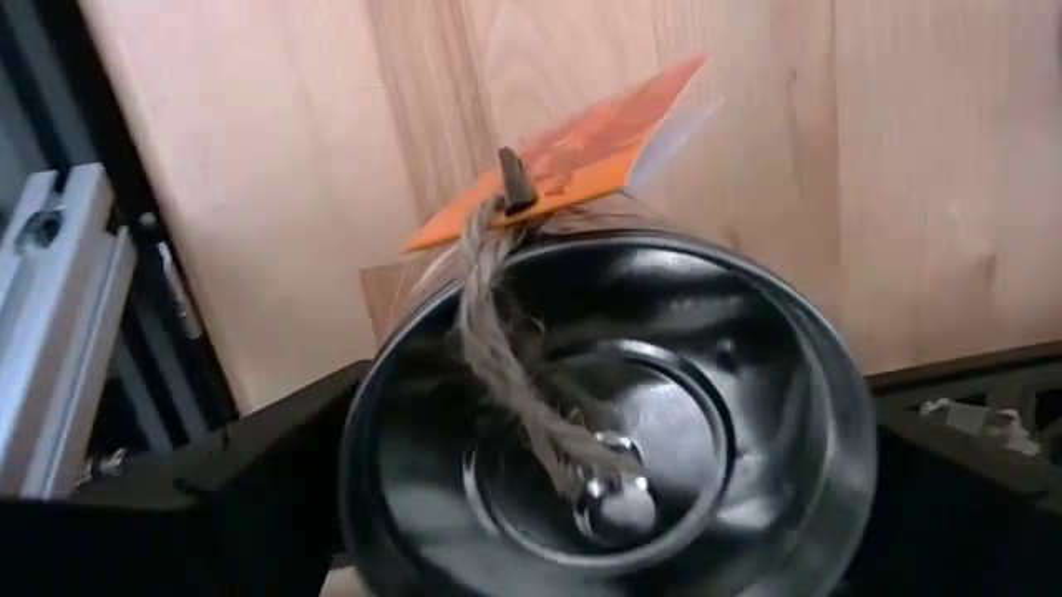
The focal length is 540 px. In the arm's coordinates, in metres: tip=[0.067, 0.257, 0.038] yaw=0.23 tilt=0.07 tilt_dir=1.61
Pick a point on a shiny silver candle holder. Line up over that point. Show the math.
Shiny silver candle holder: pixel (606, 448)
Spot straight below the gripper: (580, 387)
Gap right in the image ≈ -0.001 m
Gap up in the image ≈ 0.009 m (measured parallel to the ground, though from here the point appears below the landing spot)
Image right, in the arm's axes = (cos(yaw), sin(yaw)) = (cos(0.23), sin(0.23)) = (0.974, 0.228)
Image up, in the arm's axes = (-sin(yaw), cos(yaw)) = (-0.228, 0.974)
Move = gap right · image right + gap up · image up = -0.001 · (0.974, 0.228) + 0.009 · (-0.228, 0.974) = (-0.003, 0.009) m
New position = tip + move = (0.067, 0.257) + (-0.003, 0.009) = (0.064, 0.266) m
Length of the move = √((-0.003)² + 0.009²) = 0.009 m
Lined up to begin with (within 0.02 m)? 0.009 < 0.02, so yes
